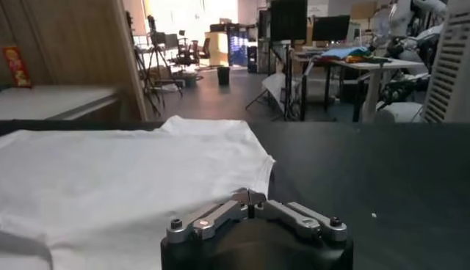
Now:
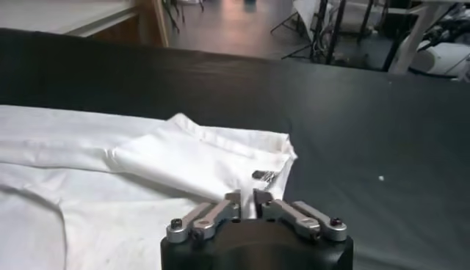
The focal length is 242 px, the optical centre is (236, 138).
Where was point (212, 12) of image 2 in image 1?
[190, 96]
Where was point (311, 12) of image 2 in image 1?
[278, 87]
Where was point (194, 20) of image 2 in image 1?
[174, 104]
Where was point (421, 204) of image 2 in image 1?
[421, 235]
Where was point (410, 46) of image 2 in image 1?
[369, 107]
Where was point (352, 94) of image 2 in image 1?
[326, 142]
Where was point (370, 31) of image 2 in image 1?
[333, 99]
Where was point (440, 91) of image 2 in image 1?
[404, 132]
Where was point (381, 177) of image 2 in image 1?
[373, 214]
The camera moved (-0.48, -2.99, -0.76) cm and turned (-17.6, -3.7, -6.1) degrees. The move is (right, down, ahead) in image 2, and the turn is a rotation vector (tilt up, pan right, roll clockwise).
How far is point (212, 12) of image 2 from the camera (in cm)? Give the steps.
Same point in image 1: (190, 96)
Lens distortion: small
Corrected for the turn = (190, 96) rotated by (17.6, 3.7, 6.1) degrees = (211, 9)
Shift in y = 9 − 12 = -3 px, too small to triangulate
Depth by eye ≈ 393.7 cm
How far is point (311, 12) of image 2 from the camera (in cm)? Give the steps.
Same point in image 1: (278, 87)
Lens distortion: small
Corrected for the turn = (278, 87) rotated by (17.6, 3.7, 6.1) degrees = (311, 6)
Shift in y = 6 − 12 = -6 px, too small to triangulate
Depth by eye ≈ 284.5 cm
